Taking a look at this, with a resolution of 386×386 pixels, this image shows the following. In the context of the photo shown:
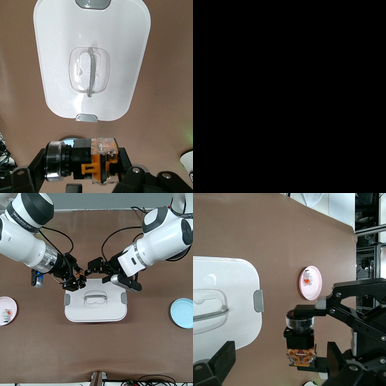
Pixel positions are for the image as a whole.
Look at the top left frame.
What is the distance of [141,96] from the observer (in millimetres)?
605

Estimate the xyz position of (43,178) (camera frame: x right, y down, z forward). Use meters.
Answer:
(-0.047, 0.072, 0.134)

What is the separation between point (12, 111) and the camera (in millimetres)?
678

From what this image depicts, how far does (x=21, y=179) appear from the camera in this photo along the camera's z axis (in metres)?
0.10

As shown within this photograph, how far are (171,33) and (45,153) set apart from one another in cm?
48.7

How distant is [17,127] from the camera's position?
741 millimetres

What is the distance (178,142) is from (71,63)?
0.69 meters

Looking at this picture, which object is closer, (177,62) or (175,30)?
(175,30)

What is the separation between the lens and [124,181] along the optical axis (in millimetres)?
95

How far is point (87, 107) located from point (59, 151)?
1.010 feet

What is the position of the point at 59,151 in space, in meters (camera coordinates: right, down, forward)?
(-0.033, 0.050, 0.138)

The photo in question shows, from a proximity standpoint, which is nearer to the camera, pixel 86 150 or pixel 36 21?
pixel 86 150

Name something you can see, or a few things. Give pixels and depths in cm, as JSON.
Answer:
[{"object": "box", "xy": [56, 40], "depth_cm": 32.9}]

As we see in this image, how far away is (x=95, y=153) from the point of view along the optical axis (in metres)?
0.14

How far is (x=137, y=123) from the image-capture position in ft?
2.28

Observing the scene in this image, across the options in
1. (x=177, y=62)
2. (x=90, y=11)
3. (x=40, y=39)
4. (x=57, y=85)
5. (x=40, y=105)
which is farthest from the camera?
(x=40, y=105)

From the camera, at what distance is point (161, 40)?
47.9 cm

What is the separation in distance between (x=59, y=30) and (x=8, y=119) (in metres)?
0.57
